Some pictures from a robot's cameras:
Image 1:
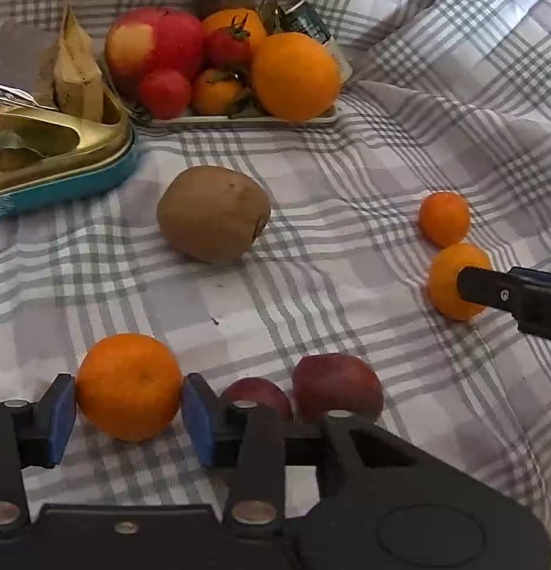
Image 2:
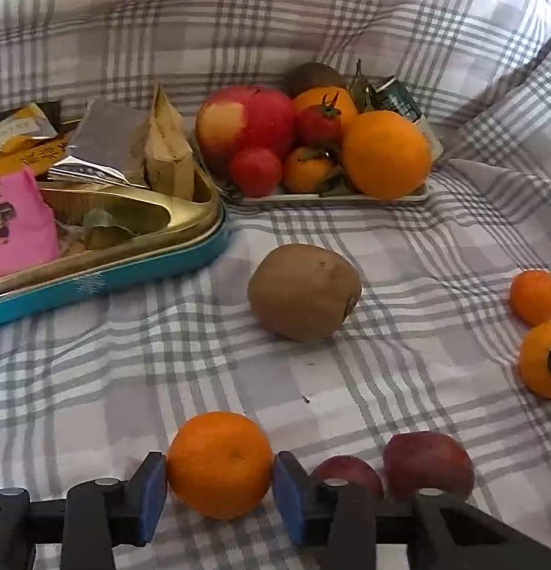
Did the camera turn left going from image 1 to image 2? yes
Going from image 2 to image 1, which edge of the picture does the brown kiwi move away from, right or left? right
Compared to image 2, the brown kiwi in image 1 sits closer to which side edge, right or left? left
